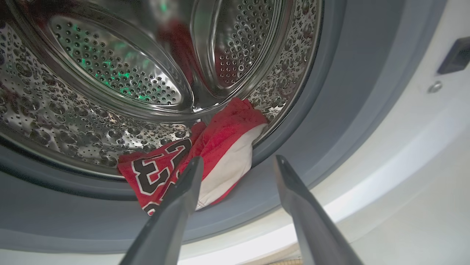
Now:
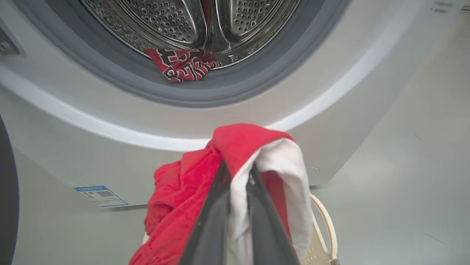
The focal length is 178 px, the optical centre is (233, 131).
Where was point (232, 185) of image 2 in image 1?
moved
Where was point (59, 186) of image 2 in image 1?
out of view
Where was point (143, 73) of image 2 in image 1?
[112, 232]
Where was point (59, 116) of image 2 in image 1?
out of view
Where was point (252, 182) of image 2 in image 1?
moved
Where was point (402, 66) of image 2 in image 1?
out of view
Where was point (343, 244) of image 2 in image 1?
out of view
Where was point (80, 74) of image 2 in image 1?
[30, 263]
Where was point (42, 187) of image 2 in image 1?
out of view
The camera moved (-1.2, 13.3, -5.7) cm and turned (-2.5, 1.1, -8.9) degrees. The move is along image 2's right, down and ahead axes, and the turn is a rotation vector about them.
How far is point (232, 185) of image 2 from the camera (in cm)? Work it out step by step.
Match in image 1: it moved, so can't triangulate
Depth ≈ 7.5 cm
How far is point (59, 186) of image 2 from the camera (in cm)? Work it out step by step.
Match in image 1: out of view, so can't triangulate
Depth ≈ 44.1 cm
